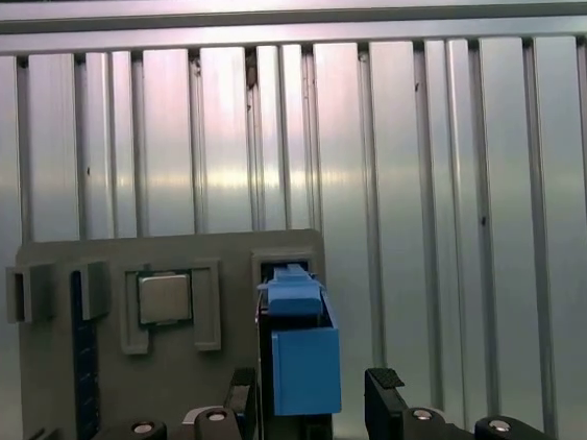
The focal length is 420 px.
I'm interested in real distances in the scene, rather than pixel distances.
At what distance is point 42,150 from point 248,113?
0.147 meters

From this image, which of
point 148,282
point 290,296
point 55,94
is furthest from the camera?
point 55,94

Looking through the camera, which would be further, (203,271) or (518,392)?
(518,392)

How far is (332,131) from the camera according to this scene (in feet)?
0.964

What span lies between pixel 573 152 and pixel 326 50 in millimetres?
193

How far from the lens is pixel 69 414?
0.267 m

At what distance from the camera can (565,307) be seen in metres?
0.296

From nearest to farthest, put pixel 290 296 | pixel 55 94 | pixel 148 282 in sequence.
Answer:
pixel 290 296 → pixel 148 282 → pixel 55 94

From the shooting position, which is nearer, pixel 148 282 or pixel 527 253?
pixel 148 282

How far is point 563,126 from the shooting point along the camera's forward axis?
0.990 feet

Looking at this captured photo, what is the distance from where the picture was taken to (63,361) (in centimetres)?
26.9

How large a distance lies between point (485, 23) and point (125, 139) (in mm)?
270

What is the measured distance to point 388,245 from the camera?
292 millimetres

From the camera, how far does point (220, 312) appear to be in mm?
271

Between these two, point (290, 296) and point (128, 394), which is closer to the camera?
point (290, 296)

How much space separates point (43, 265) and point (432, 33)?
31.1 centimetres

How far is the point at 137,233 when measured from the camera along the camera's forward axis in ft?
0.931

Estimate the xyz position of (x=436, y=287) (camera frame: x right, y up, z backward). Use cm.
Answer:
(10.1, -4.8, -29.4)

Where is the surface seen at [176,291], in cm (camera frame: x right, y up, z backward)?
(-7.6, -4.7, -26.8)

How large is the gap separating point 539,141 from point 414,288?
0.460 feet

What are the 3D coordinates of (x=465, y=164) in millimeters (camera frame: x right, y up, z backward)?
(123, 40, -298)

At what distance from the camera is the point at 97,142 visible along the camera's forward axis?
0.940 feet

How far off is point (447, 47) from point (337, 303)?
0.662 ft
